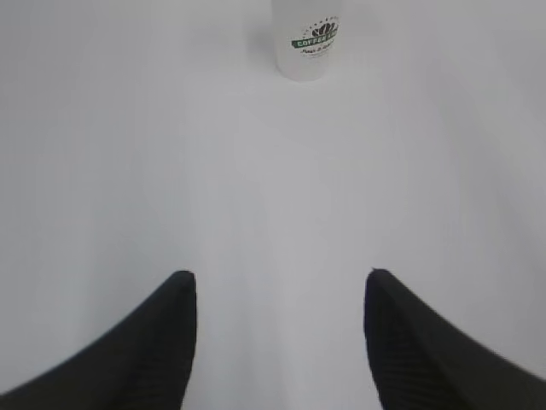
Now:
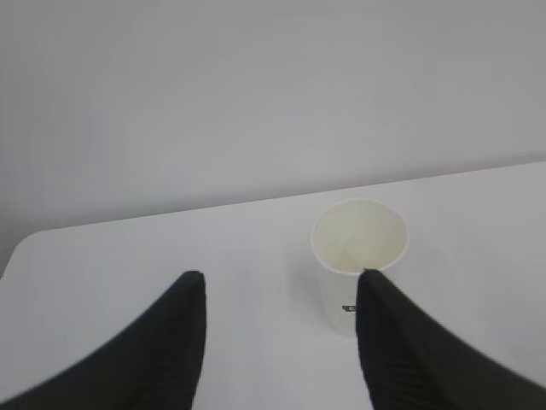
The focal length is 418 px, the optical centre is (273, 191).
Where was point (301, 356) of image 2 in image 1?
[255, 93]
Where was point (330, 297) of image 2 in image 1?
[282, 32]
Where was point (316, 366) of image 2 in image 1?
[266, 100]
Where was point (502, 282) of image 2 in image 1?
[434, 44]
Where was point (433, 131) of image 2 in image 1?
out of view
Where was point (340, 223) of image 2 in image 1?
out of view
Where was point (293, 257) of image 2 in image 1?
[252, 21]
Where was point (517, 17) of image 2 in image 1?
out of view
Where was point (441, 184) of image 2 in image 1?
out of view
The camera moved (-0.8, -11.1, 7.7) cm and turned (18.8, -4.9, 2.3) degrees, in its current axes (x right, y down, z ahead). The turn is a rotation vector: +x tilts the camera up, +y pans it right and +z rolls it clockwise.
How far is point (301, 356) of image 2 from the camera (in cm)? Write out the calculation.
Same point in image 1: (255, 93)
Lens distortion: small
Corrected for the turn = (255, 93) rotated by (-18.8, 4.9, -2.3) degrees = (290, 232)
Shift in y = 232 - 356 = -124 px
Pixels from centre = 232 - 191 = 41 px
Depth = (focal length * move down - pixels from centre * move ahead) / shift = (418 * (-11.1) - 41 * 7.7) / (-124) = (-4639.8 - 315.7) / (-124) = -4955.5 / (-124) = 40.0 cm
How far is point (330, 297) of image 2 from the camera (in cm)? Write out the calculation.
Same point in image 1: (282, 32)
Lens distortion: small
Corrected for the turn = (282, 32) rotated by (-18.8, 4.9, -2.3) degrees = (313, 175)
Shift in y = 175 - 297 = -122 px
Pixels from centre = 175 - 191 = -16 px
Depth = (focal length * move down - pixels from centre * move ahead) / shift = (418 * (-11.1) - (-16) * 7.7) / (-122) = (-4639.8 - (-123.2)) / (-122) = -4516.6 / (-122) = 37.0 cm
